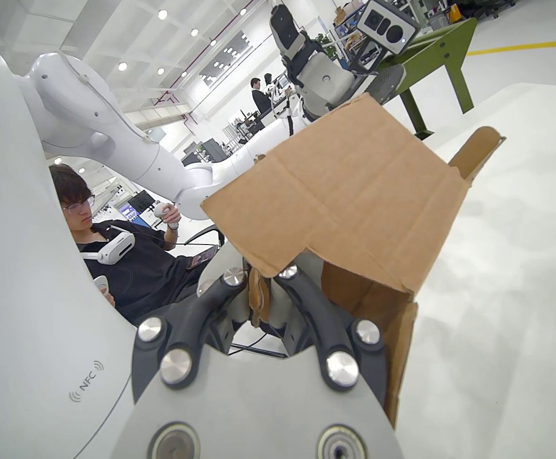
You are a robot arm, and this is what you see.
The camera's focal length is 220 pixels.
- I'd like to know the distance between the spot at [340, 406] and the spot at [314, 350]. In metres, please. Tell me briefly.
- I'd say 0.014 metres.
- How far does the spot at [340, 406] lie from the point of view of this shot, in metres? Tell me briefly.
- Its depth is about 0.054 metres.
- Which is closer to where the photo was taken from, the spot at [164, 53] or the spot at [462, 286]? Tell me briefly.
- The spot at [462, 286] is the nearer one.
